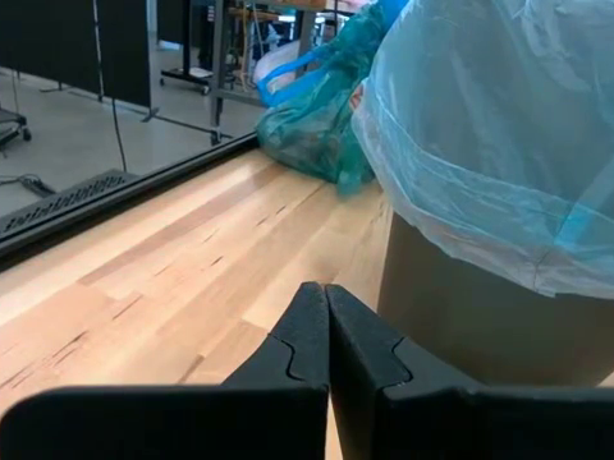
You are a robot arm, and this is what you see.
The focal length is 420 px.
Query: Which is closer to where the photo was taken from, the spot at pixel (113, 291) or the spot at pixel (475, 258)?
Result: The spot at pixel (475, 258).
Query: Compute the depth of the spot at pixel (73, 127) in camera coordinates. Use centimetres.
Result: Approximately 287.0 centimeters.
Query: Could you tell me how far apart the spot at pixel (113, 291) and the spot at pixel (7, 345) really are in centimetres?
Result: Approximately 7.9 centimeters.
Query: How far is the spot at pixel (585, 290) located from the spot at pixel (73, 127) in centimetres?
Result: Approximately 330.0 centimeters.
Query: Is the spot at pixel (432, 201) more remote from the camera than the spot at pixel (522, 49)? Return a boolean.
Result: True
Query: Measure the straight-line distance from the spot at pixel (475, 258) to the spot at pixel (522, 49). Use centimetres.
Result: Approximately 10.4 centimeters.
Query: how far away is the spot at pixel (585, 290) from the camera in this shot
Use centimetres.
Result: Approximately 21.0 centimeters.
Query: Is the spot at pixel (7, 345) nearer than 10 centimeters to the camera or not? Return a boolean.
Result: False
